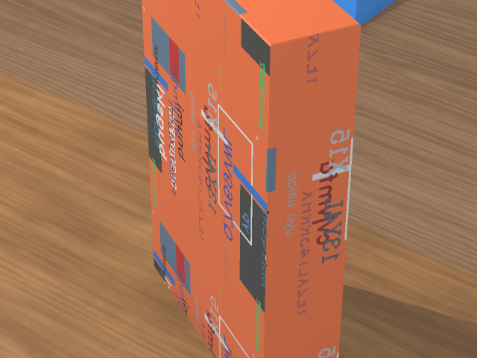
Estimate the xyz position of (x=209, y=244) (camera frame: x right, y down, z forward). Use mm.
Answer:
(-20, 44, 847)

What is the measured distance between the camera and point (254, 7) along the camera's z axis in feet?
2.322

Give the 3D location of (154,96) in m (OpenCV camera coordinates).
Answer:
(-0.058, -0.057, 0.874)

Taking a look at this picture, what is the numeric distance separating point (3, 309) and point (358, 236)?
284 millimetres

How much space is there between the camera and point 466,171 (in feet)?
7.366

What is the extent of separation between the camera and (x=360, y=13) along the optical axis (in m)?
2.642

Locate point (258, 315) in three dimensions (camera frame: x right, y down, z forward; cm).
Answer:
(1.2, 8.5, 79.5)

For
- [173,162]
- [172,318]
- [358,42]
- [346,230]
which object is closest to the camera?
[358,42]

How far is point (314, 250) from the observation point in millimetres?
773

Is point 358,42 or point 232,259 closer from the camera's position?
point 358,42

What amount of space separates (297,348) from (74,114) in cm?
42.4

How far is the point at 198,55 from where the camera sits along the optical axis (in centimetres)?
77.5

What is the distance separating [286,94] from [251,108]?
0.030 meters

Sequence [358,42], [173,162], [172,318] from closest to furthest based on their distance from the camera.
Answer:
[358,42] < [173,162] < [172,318]

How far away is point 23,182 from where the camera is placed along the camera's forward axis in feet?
3.513

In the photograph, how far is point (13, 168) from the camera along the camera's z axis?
108.6 cm

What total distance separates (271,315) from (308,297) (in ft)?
0.085

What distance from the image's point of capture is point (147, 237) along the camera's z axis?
101.1cm

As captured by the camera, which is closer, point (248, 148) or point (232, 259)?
point (248, 148)

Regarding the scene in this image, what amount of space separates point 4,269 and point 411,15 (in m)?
1.868

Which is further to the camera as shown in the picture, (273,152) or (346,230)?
(346,230)

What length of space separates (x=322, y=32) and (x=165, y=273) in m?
0.326

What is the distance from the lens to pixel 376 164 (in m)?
2.263
